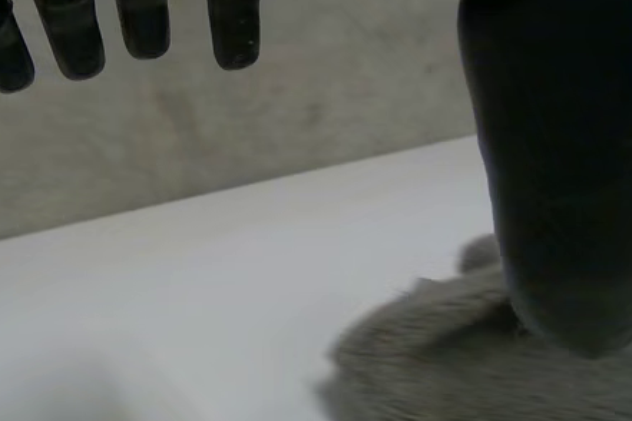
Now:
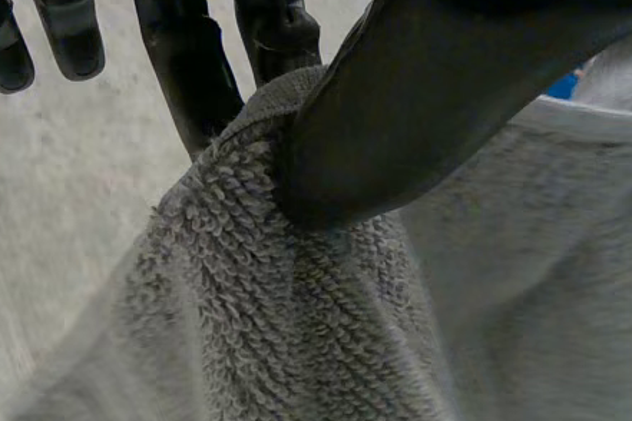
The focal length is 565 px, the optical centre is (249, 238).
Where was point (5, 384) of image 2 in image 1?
[125, 117]
